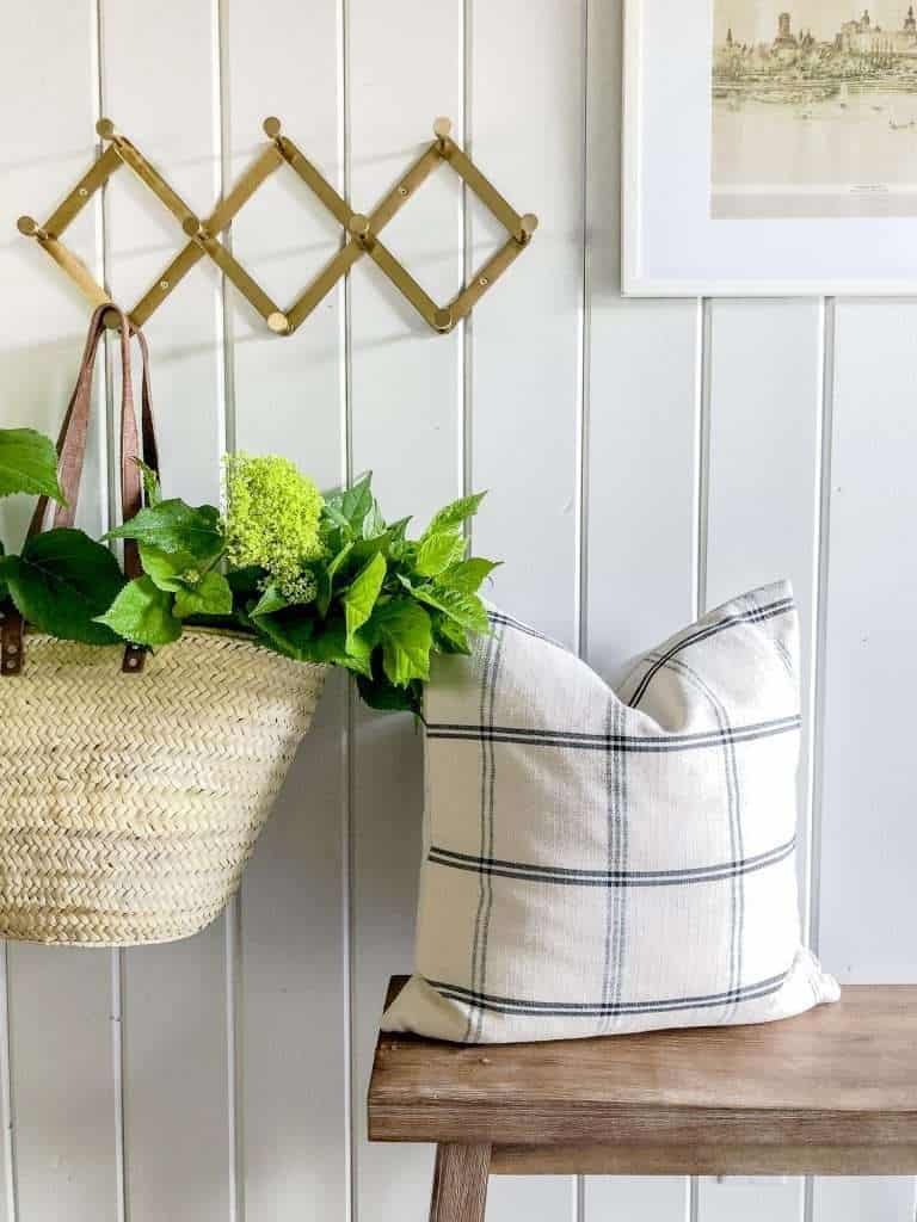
(1) Whats the length of the lime green flower cluster at pixel [272, 520]
[meters]
Solution: 0.17 m
(2) What gripper opening do I need for the lime green flower cluster at pixel [272, 520] (meters)?
Solution: 0.11 m
(3) will need to grip the plaid throw pillow at pixel [614, 835], how wide is it
[meters]
Solution: 0.55 m
